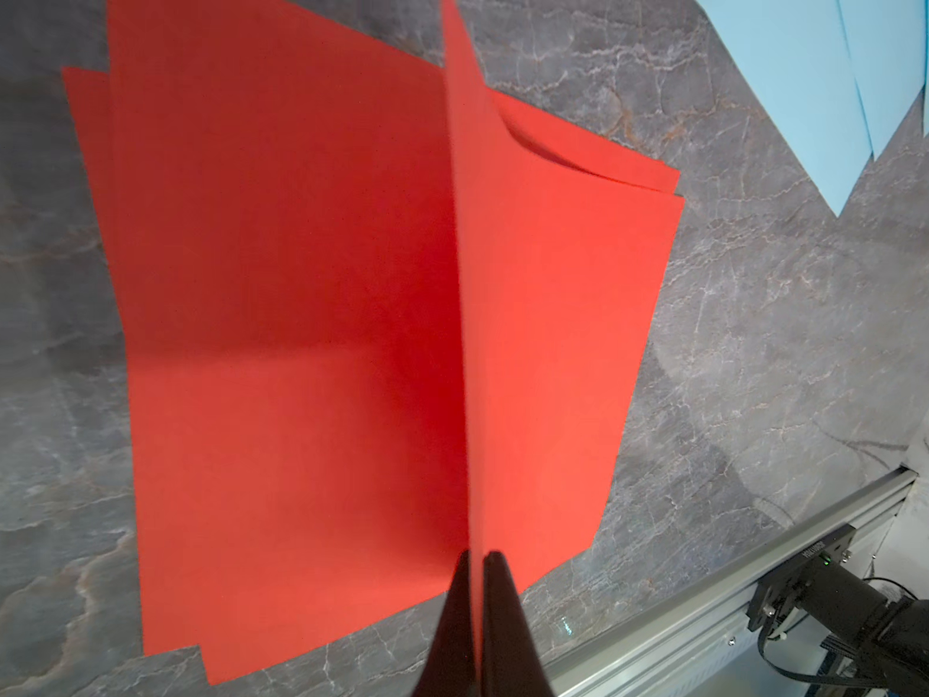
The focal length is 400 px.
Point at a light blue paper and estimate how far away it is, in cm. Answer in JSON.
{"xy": [886, 25], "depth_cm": 21.2}
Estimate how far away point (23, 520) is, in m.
0.107
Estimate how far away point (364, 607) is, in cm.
17.4
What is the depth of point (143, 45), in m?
0.089
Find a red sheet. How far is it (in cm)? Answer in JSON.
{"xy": [283, 210], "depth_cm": 11.1}
